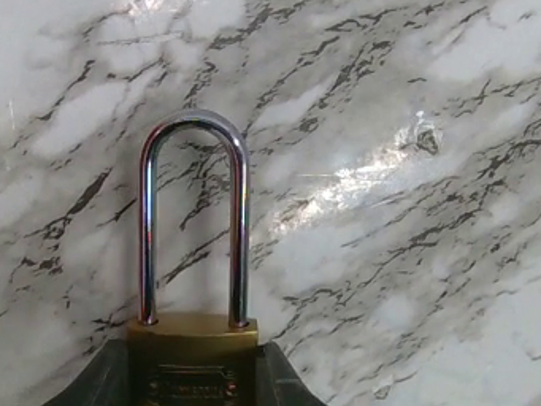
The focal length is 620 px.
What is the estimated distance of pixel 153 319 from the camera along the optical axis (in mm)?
138

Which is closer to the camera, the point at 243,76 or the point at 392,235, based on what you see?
the point at 243,76

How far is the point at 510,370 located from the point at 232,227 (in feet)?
0.344

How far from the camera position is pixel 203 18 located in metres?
0.141

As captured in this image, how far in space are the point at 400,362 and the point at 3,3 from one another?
0.133 metres

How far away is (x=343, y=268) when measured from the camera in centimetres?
16.3

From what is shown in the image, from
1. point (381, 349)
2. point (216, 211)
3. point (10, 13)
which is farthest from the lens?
point (381, 349)

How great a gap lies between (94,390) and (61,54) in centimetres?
7.1

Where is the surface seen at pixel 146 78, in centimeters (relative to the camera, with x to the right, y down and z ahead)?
(-2.7, -2.7, 13.9)

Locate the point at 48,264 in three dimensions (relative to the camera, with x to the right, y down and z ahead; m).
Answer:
(-0.051, 0.014, 0.138)

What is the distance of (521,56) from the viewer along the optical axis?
16.9 centimetres

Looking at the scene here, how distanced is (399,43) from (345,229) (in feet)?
0.152

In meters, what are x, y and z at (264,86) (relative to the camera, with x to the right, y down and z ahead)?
(-0.002, -0.027, 0.148)

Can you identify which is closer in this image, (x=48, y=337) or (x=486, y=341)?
(x=48, y=337)

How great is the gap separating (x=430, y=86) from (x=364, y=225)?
38 mm

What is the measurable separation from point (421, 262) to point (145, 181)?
0.261 ft

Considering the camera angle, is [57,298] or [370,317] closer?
[57,298]

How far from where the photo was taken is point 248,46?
14.5 cm

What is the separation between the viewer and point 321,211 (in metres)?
0.158

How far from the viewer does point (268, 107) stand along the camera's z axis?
14.9 cm

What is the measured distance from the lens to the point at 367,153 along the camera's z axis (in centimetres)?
15.9

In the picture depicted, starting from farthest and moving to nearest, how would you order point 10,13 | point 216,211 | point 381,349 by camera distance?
point 381,349 → point 216,211 → point 10,13

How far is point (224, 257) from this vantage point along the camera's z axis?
15.2cm
